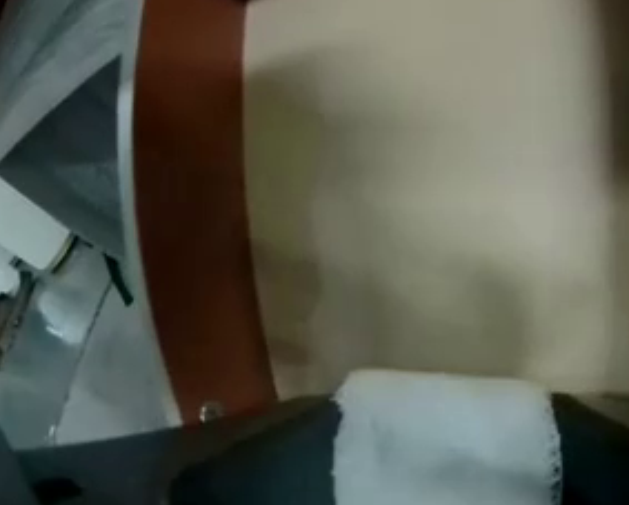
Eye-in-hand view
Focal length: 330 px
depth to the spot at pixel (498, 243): 4.6 inches.
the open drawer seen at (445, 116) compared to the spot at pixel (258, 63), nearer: The open drawer seen at (445, 116).
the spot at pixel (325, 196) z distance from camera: 6.3 inches.
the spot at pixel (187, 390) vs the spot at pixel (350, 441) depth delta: 2.9 inches.
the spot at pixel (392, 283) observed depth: 5.8 inches.
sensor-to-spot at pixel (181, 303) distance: 6.5 inches.
